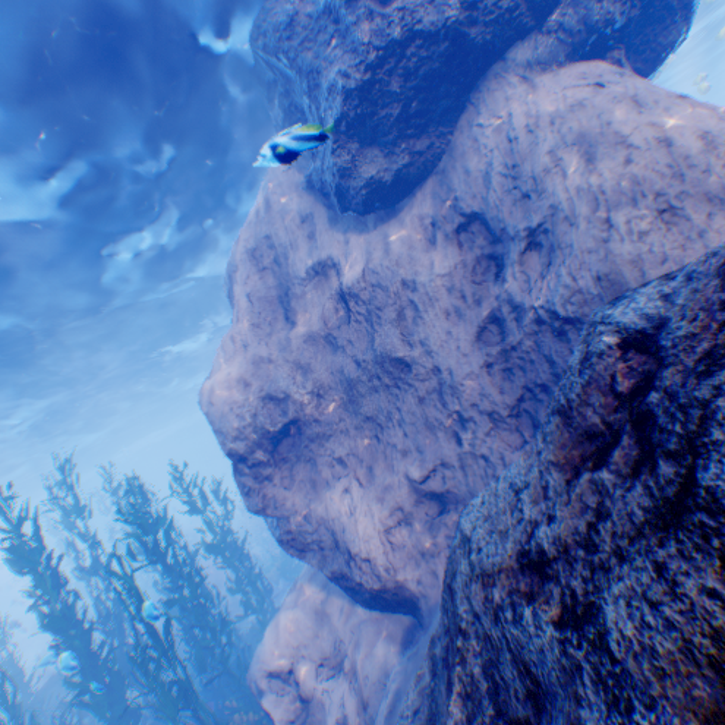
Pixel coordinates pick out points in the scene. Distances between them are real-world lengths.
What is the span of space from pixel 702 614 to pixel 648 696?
0.34 meters

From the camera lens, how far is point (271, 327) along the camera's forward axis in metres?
8.90

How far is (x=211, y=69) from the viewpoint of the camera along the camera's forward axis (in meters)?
9.04

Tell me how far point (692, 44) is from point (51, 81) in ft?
119

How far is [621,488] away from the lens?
2282 mm

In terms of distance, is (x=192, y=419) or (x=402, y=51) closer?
(x=402, y=51)

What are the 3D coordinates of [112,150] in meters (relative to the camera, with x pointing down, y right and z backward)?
(-4.55, -5.34, -9.62)

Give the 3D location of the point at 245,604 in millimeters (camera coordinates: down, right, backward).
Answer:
(6435, -3165, -12970)

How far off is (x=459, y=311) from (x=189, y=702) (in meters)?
8.65

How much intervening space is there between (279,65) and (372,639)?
32.3ft

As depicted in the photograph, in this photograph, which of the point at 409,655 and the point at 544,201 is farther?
the point at 409,655

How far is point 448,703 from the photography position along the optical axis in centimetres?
348

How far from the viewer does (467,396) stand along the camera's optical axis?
6.70 m

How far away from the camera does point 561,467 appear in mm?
3009

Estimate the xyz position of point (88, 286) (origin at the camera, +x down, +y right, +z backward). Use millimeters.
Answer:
(-2454, -8694, -14567)

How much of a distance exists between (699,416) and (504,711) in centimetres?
183

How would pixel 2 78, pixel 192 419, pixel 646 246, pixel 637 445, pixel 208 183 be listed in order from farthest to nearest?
pixel 192 419 → pixel 208 183 → pixel 2 78 → pixel 646 246 → pixel 637 445

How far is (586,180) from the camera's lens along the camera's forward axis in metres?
5.38

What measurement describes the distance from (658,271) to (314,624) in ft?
23.9

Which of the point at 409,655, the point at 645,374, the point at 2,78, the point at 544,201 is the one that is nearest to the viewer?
the point at 645,374

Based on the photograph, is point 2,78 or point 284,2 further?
point 284,2

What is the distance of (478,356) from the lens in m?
6.58

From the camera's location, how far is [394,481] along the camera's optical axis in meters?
7.49
